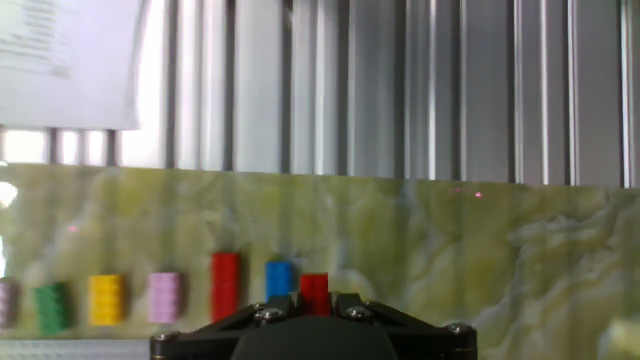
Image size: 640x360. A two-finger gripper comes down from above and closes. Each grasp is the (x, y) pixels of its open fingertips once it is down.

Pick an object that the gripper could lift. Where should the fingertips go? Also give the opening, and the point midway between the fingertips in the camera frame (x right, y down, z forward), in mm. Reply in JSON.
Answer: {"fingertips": [[196, 282], [255, 281]], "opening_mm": 38, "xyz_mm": [-64, 70, 299]}

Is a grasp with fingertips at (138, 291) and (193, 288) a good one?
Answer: Yes

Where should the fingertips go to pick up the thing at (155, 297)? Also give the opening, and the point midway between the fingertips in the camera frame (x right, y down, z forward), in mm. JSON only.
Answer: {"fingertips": [[136, 294], [195, 294]], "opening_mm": 38, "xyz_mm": [-103, 78, 298]}

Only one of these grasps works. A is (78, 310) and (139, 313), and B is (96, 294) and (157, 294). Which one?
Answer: A

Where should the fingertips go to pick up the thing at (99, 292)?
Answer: [[79, 299], [138, 297]]

